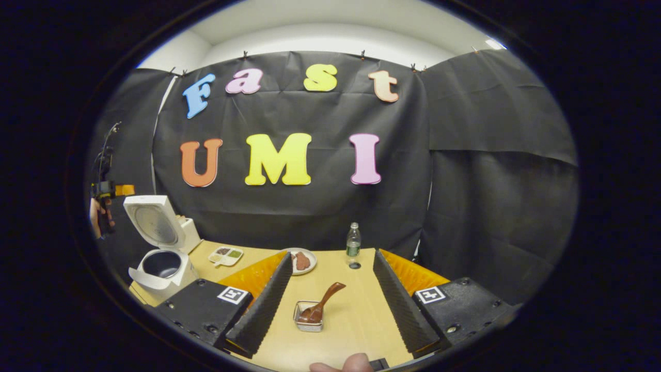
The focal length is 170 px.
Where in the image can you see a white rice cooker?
(162,248)

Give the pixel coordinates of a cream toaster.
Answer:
(188, 232)

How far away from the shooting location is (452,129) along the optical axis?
0.710 metres

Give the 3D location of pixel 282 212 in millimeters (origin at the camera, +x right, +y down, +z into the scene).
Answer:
(-261, 141, 854)

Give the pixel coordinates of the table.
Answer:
[356, 320]

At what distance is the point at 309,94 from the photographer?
832mm

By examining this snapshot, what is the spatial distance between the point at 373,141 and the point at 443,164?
1.473 feet

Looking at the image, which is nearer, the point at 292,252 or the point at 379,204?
the point at 292,252

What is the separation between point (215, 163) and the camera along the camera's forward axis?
2.523ft

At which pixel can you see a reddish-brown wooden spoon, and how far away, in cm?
(320,305), 33.0 cm

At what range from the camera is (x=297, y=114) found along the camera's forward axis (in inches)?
33.04

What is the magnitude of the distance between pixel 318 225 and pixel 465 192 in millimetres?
815

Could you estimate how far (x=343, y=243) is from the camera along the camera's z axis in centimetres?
91.3

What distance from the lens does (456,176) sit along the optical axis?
70.3 cm

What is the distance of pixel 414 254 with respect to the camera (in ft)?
3.172

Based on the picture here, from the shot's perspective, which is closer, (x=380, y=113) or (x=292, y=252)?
(x=292, y=252)

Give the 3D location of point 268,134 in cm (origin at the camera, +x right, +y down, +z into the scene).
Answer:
(-34.8, -34.1, 82.2)

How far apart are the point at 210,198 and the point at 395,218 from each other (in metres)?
1.108

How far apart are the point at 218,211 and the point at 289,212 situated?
17.36 inches

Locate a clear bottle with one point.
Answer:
(353, 242)

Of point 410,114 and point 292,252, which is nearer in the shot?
point 292,252

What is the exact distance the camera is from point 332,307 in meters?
0.406

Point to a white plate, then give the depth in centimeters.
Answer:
(309,266), 64.0 centimeters
